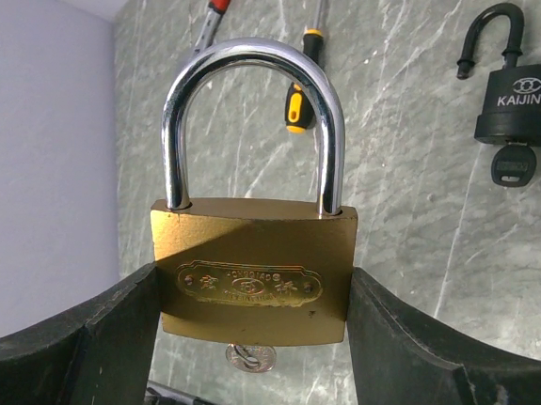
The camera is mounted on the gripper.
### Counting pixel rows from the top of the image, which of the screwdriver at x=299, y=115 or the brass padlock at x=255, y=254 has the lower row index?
the screwdriver

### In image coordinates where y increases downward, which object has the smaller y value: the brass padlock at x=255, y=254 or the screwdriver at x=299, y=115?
the screwdriver

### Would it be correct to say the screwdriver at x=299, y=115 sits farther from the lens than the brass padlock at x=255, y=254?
yes

